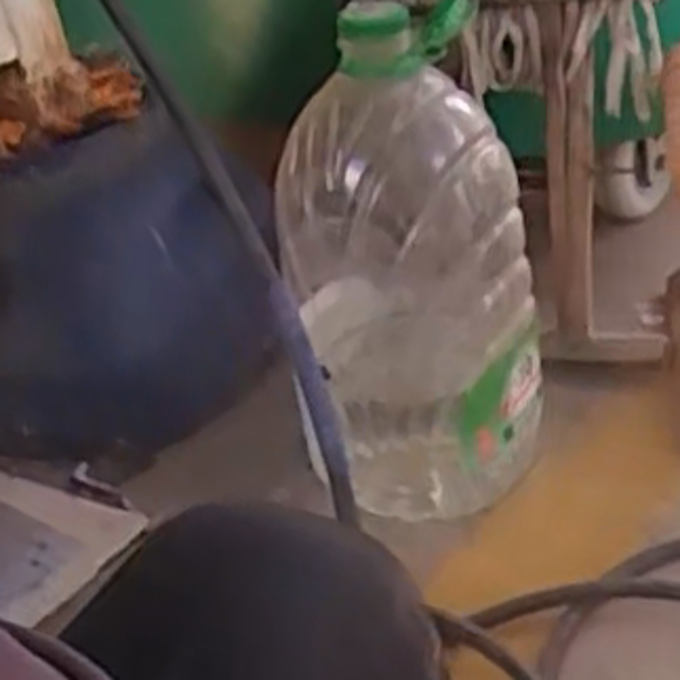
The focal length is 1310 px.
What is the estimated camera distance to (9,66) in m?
0.822

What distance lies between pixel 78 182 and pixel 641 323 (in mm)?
594

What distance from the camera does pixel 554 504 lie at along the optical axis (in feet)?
3.871

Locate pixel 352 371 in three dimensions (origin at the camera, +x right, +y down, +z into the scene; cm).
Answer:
(1.2, 2.9, 121.4)

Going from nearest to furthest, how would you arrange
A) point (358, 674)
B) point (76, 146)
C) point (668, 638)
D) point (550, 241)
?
point (358, 674), point (668, 638), point (76, 146), point (550, 241)

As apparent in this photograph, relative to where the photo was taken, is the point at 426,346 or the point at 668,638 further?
the point at 426,346

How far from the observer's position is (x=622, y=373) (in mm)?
1274

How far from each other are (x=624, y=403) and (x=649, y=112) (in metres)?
0.285

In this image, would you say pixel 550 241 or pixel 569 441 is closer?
pixel 569 441

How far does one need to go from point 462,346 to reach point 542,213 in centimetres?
24.8

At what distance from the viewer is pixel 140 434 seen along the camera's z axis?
49.61 inches

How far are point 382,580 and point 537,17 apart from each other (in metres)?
0.855

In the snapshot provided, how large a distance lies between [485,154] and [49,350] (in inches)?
18.47

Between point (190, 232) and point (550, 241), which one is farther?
point (550, 241)

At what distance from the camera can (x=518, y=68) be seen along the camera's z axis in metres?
1.254

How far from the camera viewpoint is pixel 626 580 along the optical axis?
102.5cm

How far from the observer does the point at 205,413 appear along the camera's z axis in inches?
49.40

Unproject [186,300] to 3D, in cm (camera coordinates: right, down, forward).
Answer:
(-14.3, -3.8, 122.9)

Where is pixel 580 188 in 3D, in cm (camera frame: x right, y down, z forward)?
(24.0, -15.2, 129.7)

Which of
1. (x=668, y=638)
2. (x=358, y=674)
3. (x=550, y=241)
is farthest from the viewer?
(x=550, y=241)

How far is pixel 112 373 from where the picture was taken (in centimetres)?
125.2

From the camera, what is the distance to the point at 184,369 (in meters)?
1.249

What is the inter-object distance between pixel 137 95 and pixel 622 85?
0.457 meters
